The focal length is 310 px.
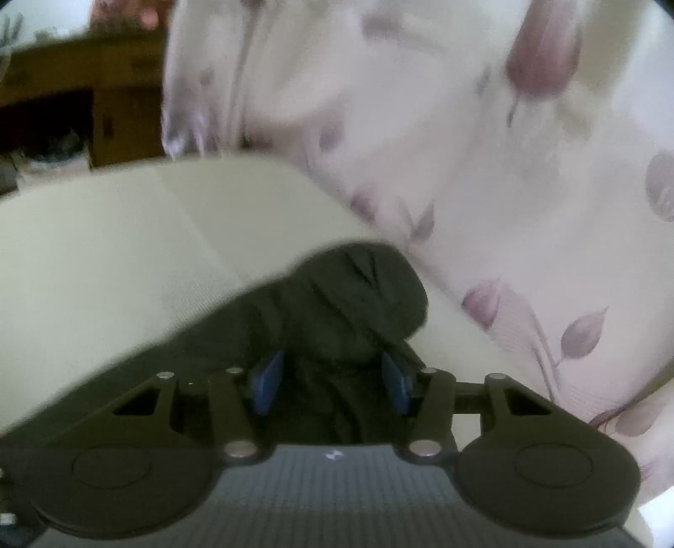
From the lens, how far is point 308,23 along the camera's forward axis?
1.280 ft

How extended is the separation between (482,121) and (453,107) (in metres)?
0.049

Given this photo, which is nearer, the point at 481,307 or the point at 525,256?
the point at 525,256

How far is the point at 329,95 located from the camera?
478mm

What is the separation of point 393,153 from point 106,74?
844 millimetres

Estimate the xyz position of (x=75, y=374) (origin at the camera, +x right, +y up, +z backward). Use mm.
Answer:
(-230, -81, -202)

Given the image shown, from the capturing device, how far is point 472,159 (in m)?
0.360

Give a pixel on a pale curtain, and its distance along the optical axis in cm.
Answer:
(485, 169), 34.0 cm

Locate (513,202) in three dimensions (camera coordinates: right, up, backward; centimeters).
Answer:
(22.3, 9.9, -33.2)

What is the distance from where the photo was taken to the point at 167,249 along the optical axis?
0.353 meters

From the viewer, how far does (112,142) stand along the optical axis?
0.756 meters

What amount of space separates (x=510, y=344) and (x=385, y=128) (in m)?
0.389

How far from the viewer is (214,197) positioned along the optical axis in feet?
1.522

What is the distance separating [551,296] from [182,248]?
49.1cm

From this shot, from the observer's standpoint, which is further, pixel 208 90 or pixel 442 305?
pixel 208 90

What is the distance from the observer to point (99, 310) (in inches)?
10.12

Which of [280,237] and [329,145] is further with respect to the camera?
[329,145]

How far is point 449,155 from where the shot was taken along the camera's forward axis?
0.394 m

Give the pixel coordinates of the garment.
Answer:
[358, 295]
